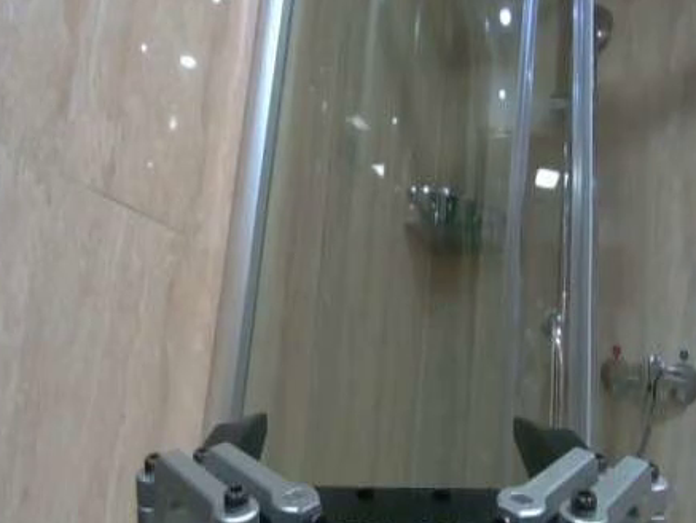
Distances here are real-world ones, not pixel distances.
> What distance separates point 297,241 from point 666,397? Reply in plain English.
A string stretched from point 297,241 to point 666,397 would measure 0.875 m.
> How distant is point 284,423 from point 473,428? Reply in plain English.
Straight-line distance, point 473,428 to point 284,423: 0.227 m.
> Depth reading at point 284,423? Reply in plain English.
The camera is separated from point 284,423 by 0.640 m.
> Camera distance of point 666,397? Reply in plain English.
Measured from the camera, point 666,397 is 1.085 m away.
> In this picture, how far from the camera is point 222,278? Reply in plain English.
Point 222,278 appears at a camera distance of 0.681 m.
